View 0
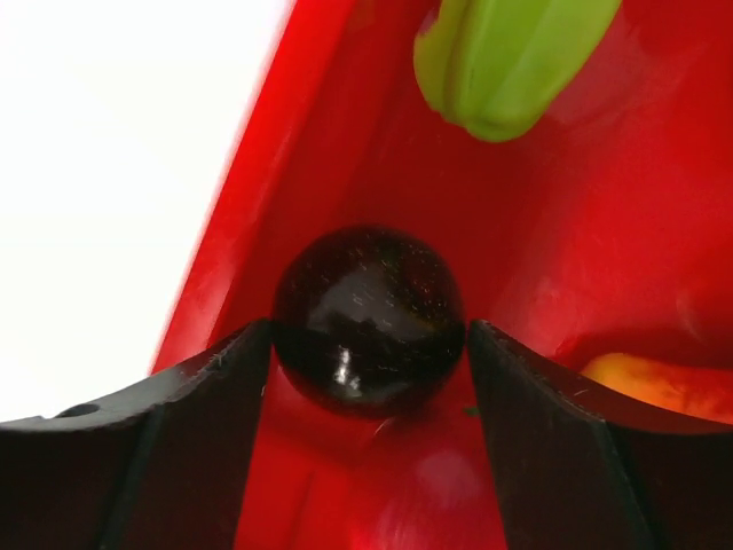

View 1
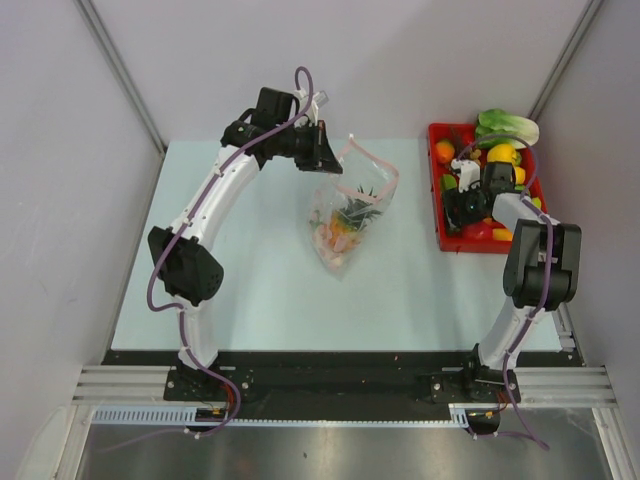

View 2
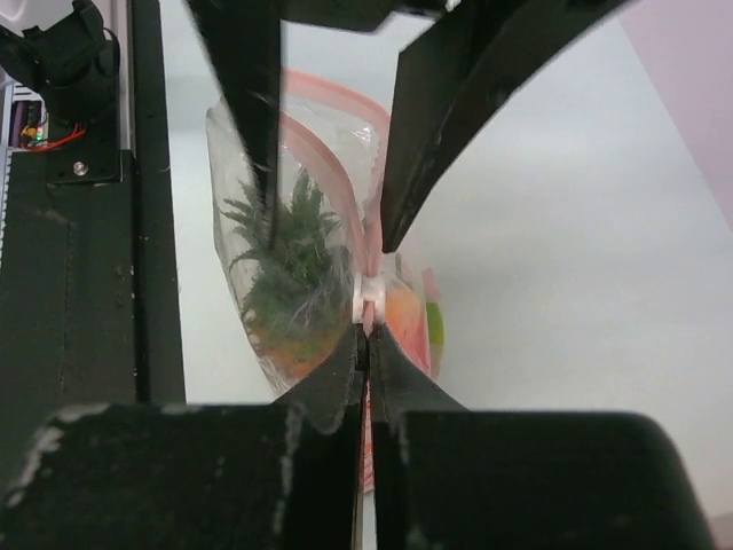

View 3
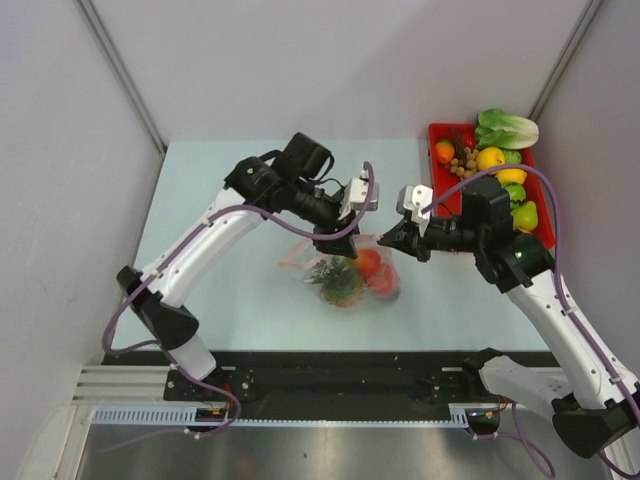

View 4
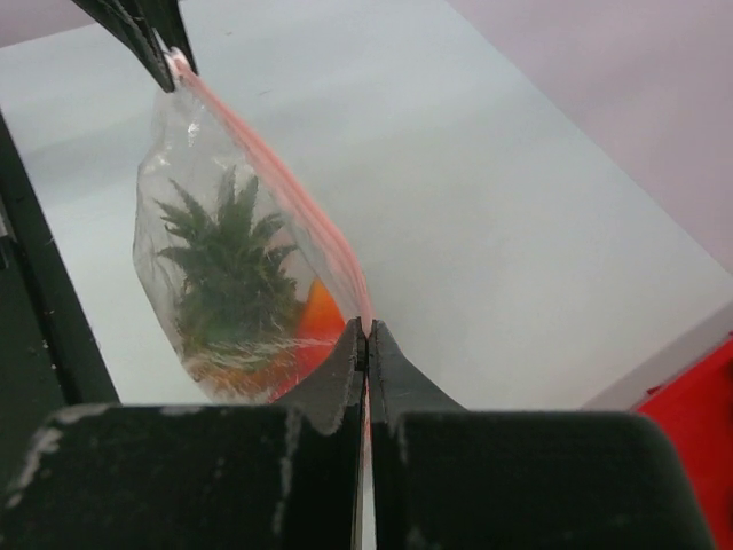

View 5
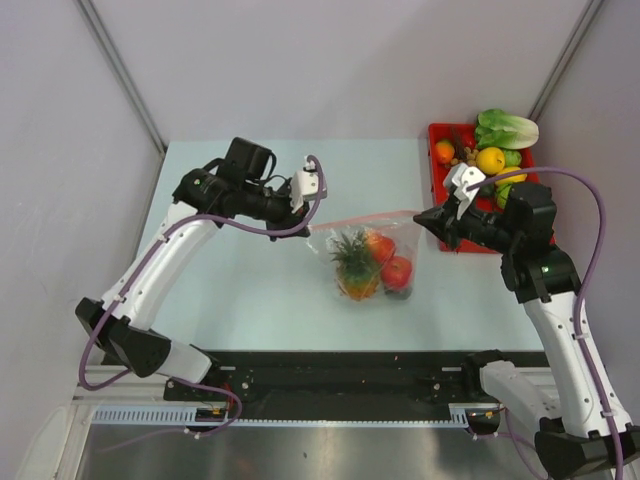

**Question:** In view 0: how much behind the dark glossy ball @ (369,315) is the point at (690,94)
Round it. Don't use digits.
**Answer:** one inch

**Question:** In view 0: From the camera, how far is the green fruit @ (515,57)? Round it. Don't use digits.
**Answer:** five inches

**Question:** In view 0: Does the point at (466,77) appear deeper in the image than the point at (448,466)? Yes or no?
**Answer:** no

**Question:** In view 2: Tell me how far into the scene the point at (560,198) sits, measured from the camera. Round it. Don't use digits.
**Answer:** twenty-two inches

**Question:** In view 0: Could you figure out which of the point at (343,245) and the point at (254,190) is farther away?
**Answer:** the point at (343,245)

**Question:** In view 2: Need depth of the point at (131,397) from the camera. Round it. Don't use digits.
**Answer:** sixteen inches

